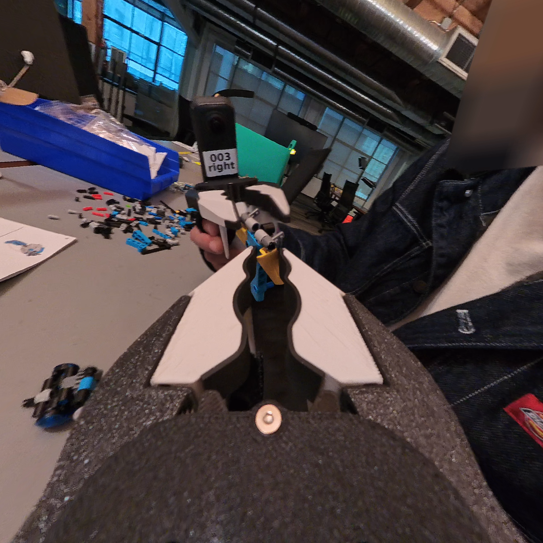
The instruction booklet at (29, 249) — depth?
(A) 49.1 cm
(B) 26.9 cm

(B) 26.9 cm

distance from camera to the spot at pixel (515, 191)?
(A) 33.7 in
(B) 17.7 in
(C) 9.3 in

(C) 9.3 in

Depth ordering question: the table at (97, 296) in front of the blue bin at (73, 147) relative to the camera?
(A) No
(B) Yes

(B) Yes

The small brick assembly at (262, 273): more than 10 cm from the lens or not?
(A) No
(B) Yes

(B) Yes

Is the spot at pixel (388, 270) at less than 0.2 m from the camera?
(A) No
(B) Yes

(A) No

